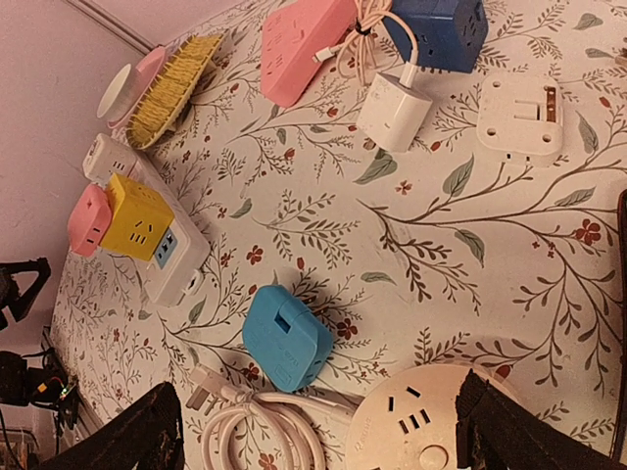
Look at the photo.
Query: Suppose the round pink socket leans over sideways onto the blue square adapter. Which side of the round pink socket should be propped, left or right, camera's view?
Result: Left.
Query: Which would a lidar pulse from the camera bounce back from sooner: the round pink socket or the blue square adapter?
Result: The round pink socket.
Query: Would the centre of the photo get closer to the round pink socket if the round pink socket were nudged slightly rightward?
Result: No.
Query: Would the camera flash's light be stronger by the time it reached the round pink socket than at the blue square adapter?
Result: Yes.
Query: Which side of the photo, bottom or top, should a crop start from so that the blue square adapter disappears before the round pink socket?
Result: Top.
